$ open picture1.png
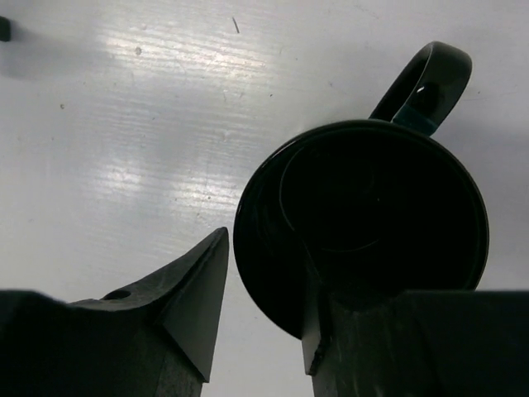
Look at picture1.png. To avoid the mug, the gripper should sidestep left.
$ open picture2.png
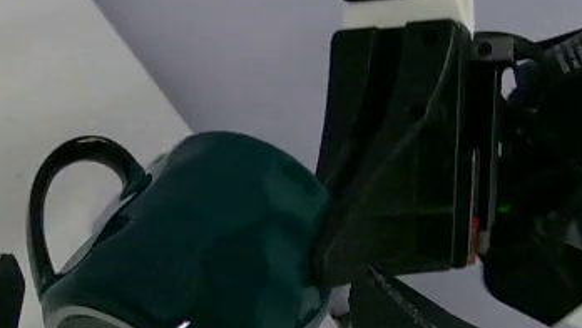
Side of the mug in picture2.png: left.
